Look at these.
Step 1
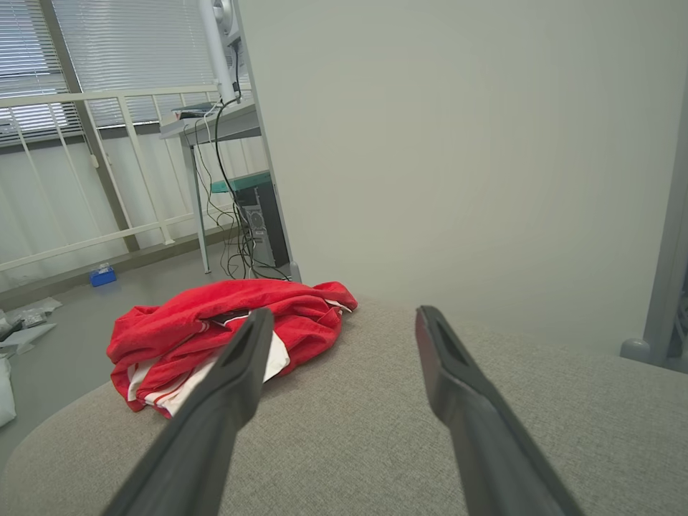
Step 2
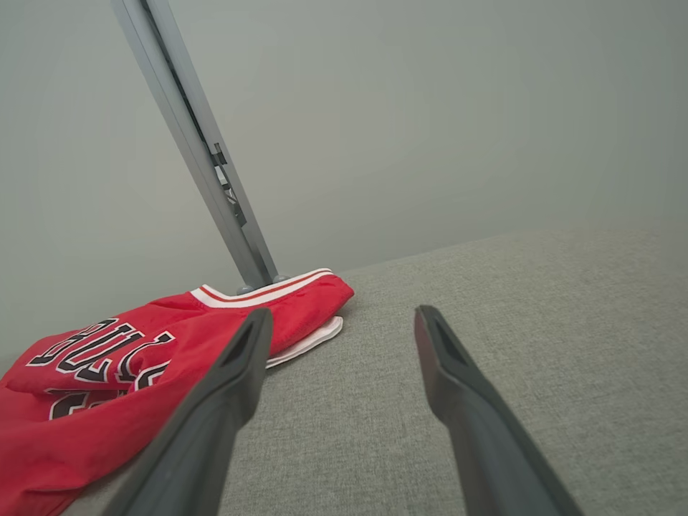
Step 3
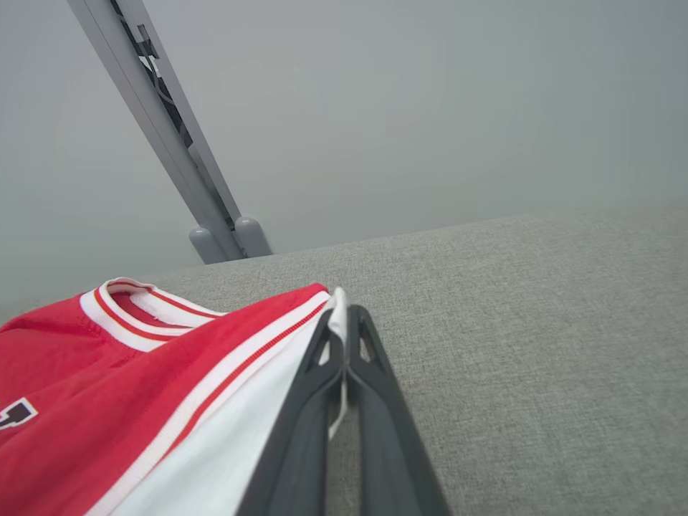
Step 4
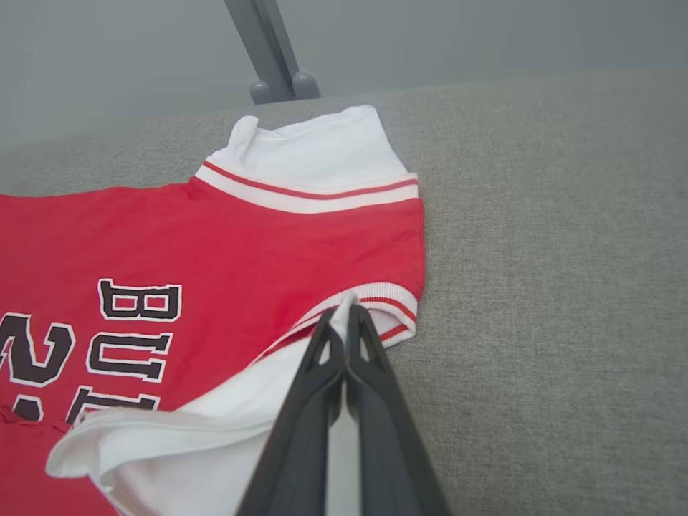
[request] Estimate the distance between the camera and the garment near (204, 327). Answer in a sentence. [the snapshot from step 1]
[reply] It's 0.332 m away.
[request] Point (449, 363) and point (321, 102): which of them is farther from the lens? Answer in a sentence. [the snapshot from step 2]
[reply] Point (321, 102) is more distant.
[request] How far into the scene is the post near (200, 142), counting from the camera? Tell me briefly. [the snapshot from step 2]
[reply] 0.585 m from the camera.
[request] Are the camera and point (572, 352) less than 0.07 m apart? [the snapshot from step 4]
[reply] No
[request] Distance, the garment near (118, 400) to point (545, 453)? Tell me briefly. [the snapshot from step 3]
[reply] 0.168 m or so.
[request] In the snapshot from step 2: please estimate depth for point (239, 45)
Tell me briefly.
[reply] Roughly 0.522 m from the viewpoint.
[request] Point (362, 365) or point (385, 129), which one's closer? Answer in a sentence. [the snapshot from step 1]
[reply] That's point (362, 365).
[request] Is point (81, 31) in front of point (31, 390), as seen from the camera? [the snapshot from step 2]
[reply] No
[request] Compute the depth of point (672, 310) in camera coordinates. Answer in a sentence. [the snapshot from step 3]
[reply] It's about 0.174 m away.
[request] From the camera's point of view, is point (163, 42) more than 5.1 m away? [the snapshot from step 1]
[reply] No
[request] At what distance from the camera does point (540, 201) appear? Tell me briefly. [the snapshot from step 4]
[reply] 0.197 m from the camera.
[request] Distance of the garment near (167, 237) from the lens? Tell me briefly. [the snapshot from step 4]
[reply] Roughly 0.225 m.
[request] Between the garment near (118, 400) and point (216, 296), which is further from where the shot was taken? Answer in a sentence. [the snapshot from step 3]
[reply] That's point (216, 296).
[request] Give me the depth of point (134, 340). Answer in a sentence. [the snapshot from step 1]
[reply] I'd say 0.330 m.
